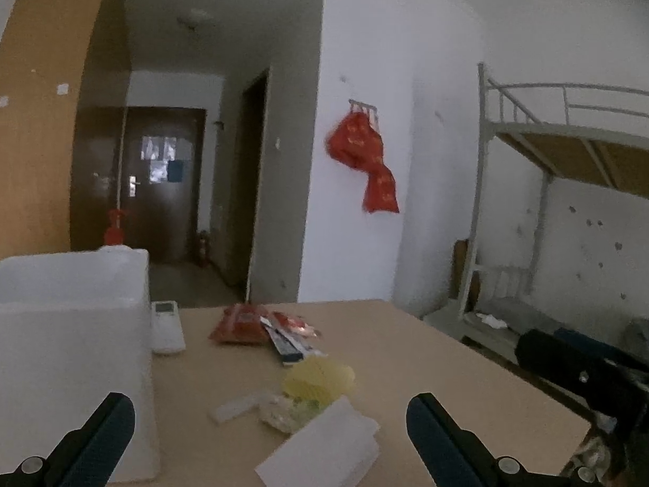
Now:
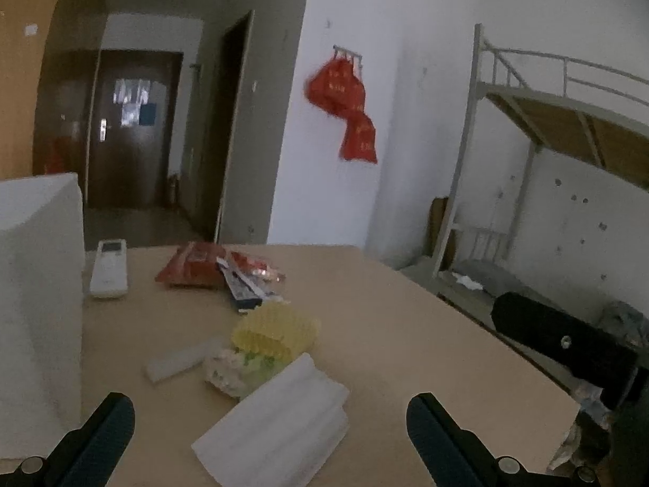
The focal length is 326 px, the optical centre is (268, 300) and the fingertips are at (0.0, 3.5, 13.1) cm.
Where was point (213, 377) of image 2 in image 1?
[269, 417]
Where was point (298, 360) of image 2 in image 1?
[337, 401]
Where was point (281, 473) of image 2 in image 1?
out of view
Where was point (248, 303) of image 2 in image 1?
[291, 357]
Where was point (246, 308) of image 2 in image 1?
[290, 361]
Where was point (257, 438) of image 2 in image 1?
[307, 461]
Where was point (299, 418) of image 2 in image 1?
[339, 445]
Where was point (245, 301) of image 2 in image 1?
[289, 355]
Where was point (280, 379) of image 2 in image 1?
[323, 416]
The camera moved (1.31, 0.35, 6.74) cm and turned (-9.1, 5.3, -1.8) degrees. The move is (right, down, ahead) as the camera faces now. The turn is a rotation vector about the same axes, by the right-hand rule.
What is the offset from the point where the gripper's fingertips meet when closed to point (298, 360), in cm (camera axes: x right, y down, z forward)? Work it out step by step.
Match in image 1: (337, 401)
Lens distortion: too large to triangulate
Depth ≈ 25.4 cm
Right of the camera = (x - centre x) · depth / focal length = (298 - 268) · 25.4 / 326 = 2.3 cm
Down from the camera = (y - centre y) · depth / focal length = (360 - 300) · 25.4 / 326 = 4.7 cm
From the fingertips = (right, down, depth) - fingertips = (2.3, 4.7, 25.4) - (0.0, 3.5, 13.1) = (2.3, 1.2, 12.3) cm
Would the fingertips close on that exact spot? no
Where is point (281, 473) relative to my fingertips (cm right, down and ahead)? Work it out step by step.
Match in image 1: out of view, so can't triangulate
Depth ≈ 18.8 cm
Right of the camera ≈ 0.8 cm
Down from the camera ≈ 11.1 cm
From the fingertips = (right, down, depth) - fingertips = (0.8, 11.1, 18.8) - (0.0, 3.5, 13.1) = (0.8, 7.6, 5.7) cm
Would the fingertips close on that exact spot? no
